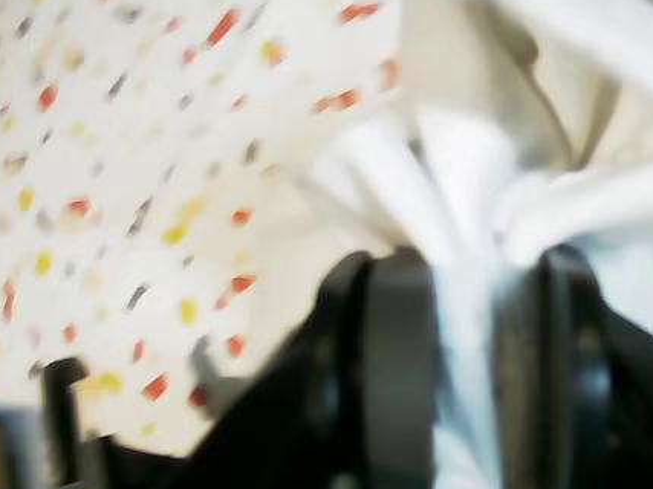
Depth reading at point column 406, row 434? (in cm) Roughly is fine.
9 cm.

Are the camera and point column 406, row 384 more than 5 cm apart? Return a boolean.
True

In terms of depth, which comes first from the camera: point column 337, row 407 or point column 55, row 159?
Point column 337, row 407.

Straight-line distance, point column 147, row 155 to point column 323, row 336? (in cm) Roughly is fine.
30 cm.

Point column 147, row 155 or point column 323, row 336: which one is farther away from the camera?
Point column 147, row 155.

What distance is point column 31, row 269 from the camera at? (in cm) Roughly is fine.
42 cm.

